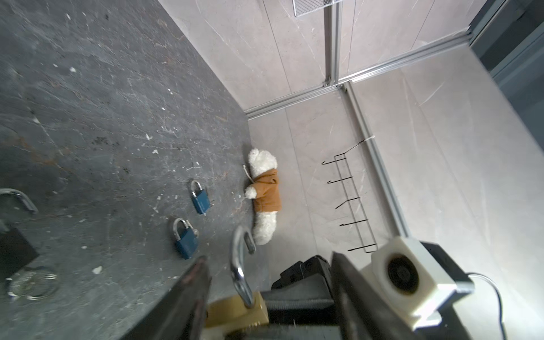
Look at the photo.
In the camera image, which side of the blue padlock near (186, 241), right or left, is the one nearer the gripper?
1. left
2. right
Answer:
2
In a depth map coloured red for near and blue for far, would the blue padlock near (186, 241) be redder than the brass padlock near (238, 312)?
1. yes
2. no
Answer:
2
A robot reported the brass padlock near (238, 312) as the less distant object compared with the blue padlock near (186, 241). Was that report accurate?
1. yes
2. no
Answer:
1
